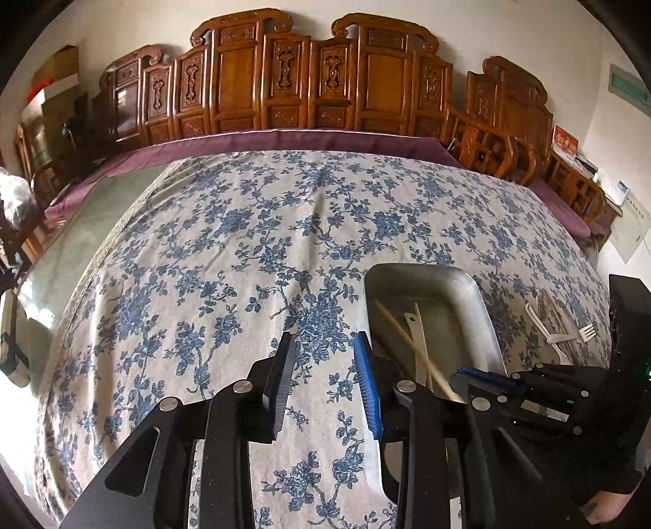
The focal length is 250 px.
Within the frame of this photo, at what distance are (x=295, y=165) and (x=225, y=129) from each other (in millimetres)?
846

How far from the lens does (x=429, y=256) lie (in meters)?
0.325

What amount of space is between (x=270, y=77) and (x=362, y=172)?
2.901 ft

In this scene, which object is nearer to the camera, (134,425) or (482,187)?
(134,425)

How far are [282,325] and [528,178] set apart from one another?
3.136ft

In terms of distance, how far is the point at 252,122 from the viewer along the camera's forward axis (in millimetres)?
1009

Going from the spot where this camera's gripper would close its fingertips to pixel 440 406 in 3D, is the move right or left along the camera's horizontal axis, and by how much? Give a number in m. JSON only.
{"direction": "right", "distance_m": 0.040}

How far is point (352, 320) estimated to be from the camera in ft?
0.836

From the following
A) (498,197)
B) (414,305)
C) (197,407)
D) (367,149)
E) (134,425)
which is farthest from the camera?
(367,149)

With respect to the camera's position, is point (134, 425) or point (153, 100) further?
point (153, 100)

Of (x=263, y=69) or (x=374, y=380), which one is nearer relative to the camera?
(x=374, y=380)

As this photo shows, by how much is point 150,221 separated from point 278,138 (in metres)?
0.731

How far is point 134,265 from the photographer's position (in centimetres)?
28.3

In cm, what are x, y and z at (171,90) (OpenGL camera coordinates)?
(-80.1, 97.3, -84.2)

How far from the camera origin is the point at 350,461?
164 mm

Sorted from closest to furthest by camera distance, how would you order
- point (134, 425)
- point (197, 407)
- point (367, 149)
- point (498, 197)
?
point (197, 407), point (134, 425), point (498, 197), point (367, 149)

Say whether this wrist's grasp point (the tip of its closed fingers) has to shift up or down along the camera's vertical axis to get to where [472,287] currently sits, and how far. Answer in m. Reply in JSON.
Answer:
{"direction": "up", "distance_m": 0.024}

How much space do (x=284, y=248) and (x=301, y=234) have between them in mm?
33

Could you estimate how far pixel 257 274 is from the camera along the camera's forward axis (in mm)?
288

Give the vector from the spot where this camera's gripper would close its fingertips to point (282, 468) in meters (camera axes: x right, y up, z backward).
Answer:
(-0.034, -0.120, -0.027)

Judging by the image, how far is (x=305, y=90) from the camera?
920mm

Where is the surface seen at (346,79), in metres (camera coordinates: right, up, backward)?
(0.101, 0.913, -0.892)

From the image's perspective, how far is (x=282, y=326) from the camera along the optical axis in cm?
24.4

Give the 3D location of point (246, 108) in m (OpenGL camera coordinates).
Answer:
(-0.376, 0.810, -0.961)

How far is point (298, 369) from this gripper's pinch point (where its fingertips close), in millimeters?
103

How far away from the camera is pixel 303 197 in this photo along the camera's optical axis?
0.400m

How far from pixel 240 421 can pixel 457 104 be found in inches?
58.50
